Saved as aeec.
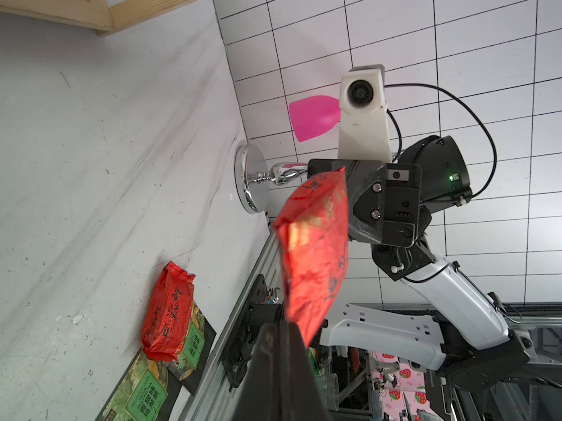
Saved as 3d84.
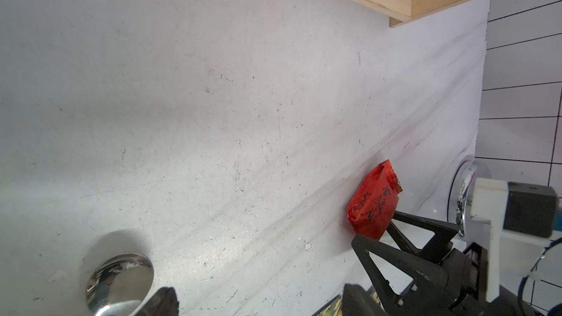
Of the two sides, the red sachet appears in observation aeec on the left.
